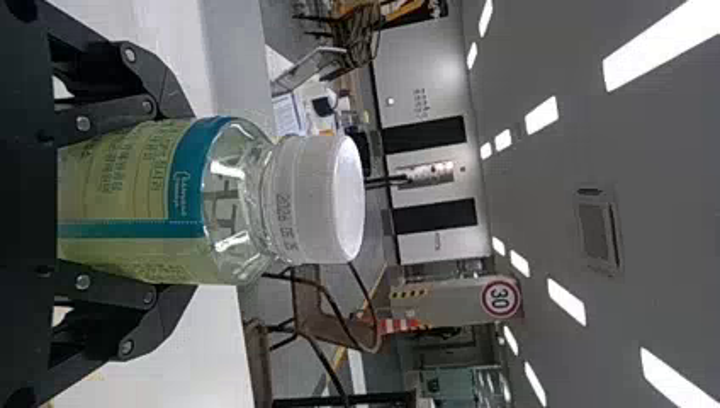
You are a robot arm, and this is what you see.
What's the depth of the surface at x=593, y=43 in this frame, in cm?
305.3
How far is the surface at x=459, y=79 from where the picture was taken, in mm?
7414
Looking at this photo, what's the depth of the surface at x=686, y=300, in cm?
241.8
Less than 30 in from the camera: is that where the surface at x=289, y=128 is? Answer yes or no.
no
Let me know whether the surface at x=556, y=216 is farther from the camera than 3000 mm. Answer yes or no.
yes
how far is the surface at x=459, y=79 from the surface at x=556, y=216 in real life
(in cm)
400.9
